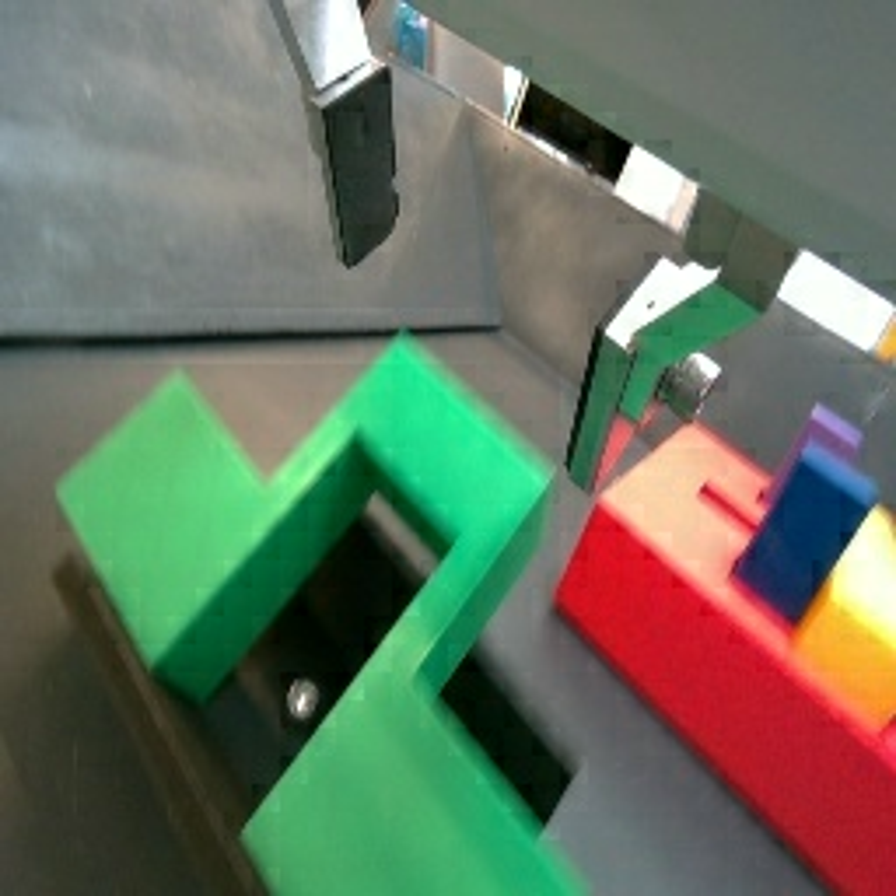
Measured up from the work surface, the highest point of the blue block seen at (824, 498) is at 11.0cm.
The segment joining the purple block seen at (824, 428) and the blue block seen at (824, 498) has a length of 13.6cm.
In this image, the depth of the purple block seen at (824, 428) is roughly 34.8cm.
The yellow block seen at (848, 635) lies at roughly 22.6cm from the camera.
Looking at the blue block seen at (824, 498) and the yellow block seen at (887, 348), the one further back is the yellow block.
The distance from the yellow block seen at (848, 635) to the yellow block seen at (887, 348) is 36.8cm.
